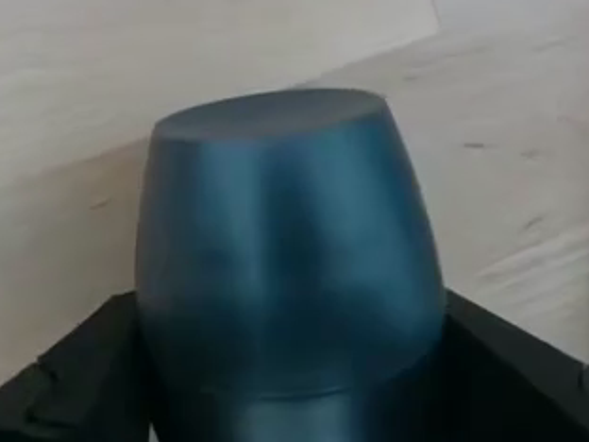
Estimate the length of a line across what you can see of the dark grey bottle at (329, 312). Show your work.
Physical size ≈ 4.1 cm
Opposite edges: (142, 312), (442, 312)
Apparent size = 442 - 142 = 300 px
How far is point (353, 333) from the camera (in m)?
0.075
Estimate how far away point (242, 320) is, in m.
0.075
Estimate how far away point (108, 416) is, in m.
0.071
